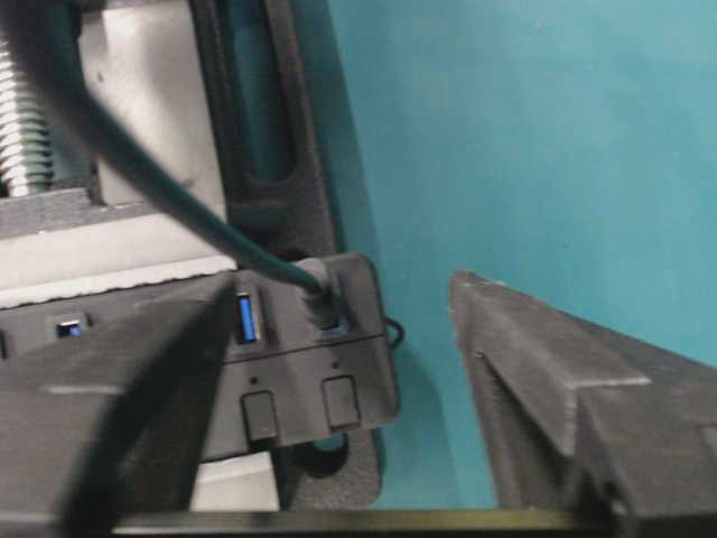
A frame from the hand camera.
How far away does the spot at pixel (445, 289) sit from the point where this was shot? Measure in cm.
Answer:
about 24.2 cm
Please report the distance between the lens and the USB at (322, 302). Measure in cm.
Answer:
about 17.0 cm
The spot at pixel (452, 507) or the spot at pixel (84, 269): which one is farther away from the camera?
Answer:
the spot at pixel (452, 507)
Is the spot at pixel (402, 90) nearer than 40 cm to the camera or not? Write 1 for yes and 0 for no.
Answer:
1
